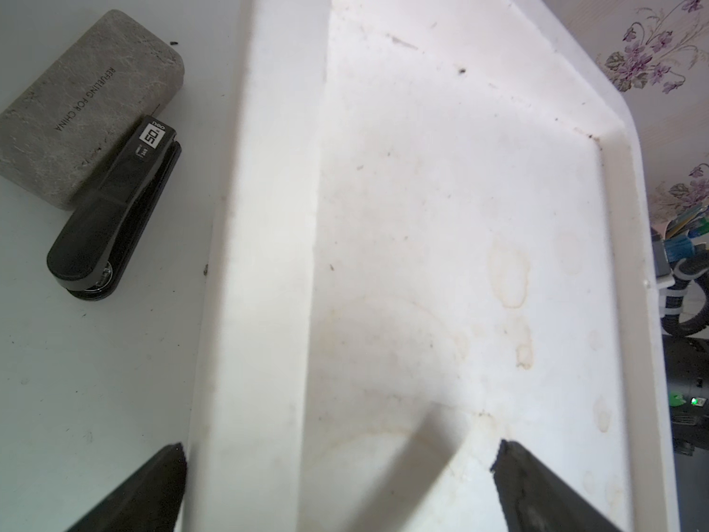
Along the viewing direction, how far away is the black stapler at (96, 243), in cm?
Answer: approx. 22.5 centimeters
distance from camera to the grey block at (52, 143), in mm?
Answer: approx. 242 millimeters
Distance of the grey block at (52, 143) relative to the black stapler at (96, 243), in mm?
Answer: approx. 89 millimeters
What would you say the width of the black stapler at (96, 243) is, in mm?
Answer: approx. 52 millimeters
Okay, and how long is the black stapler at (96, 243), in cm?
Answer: approx. 14.7 centimeters
